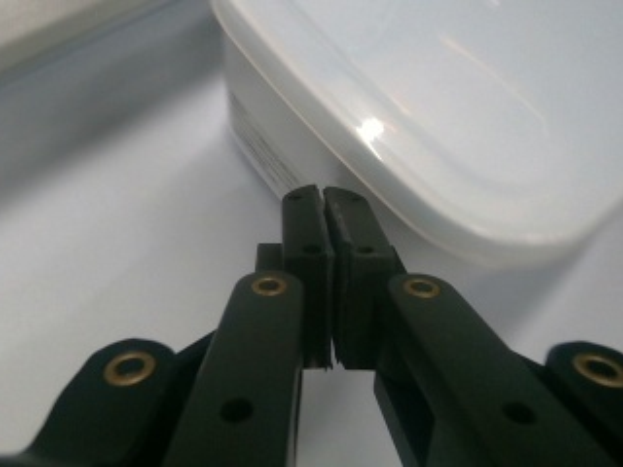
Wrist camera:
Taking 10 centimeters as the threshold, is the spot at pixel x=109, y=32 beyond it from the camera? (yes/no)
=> yes
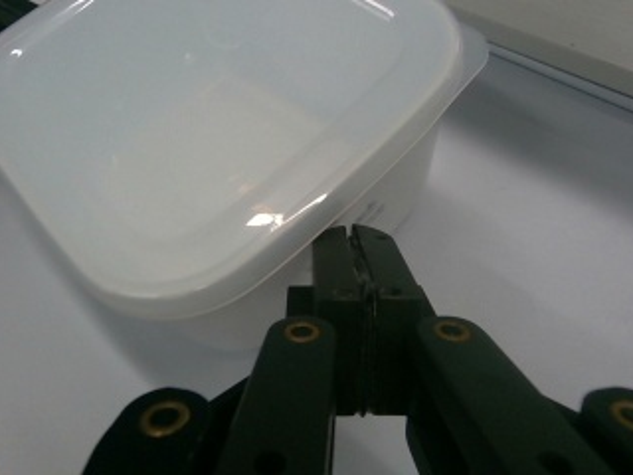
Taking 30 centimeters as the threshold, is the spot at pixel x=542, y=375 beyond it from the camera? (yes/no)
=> no
